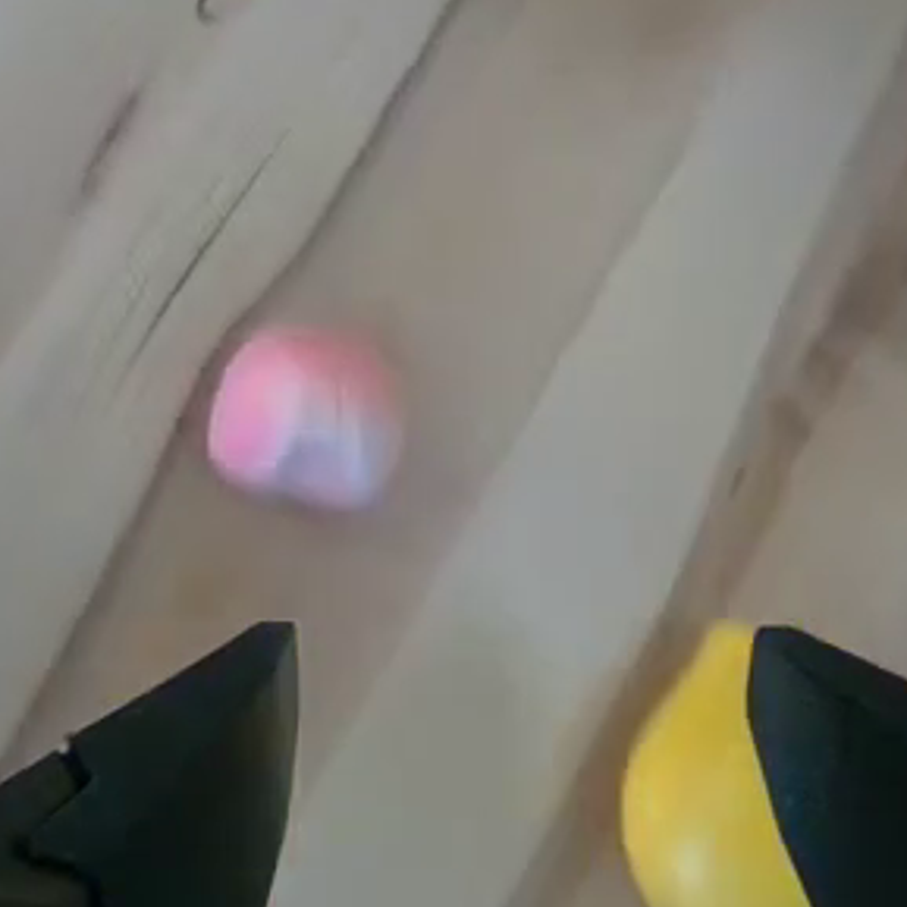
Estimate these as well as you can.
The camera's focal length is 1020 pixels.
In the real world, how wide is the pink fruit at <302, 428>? ~31 millimetres.
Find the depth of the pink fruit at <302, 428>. ~162 millimetres.
